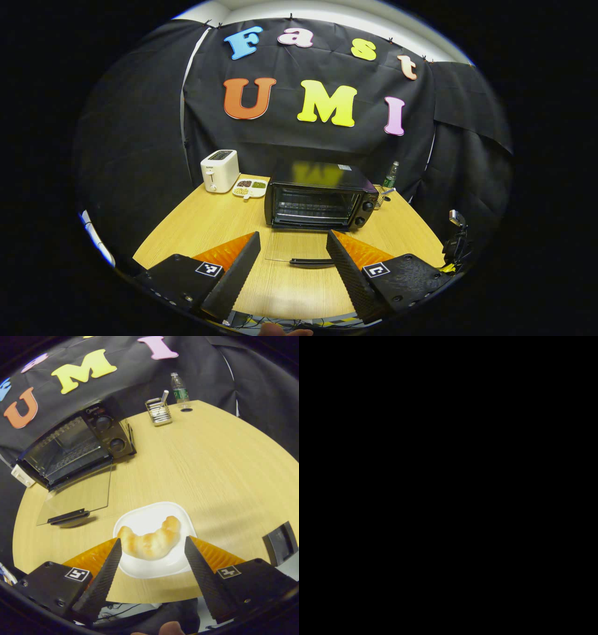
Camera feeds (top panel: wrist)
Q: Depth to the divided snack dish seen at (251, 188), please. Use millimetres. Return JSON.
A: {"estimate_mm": 616}
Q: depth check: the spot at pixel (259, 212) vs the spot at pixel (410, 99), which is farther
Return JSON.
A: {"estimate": "spot at pixel (410, 99)"}
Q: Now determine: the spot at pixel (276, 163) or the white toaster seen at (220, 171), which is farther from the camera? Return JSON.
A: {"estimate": "spot at pixel (276, 163)"}
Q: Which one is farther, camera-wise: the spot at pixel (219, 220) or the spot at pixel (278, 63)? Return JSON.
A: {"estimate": "spot at pixel (278, 63)"}
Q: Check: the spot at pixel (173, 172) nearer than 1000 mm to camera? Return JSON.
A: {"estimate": true}
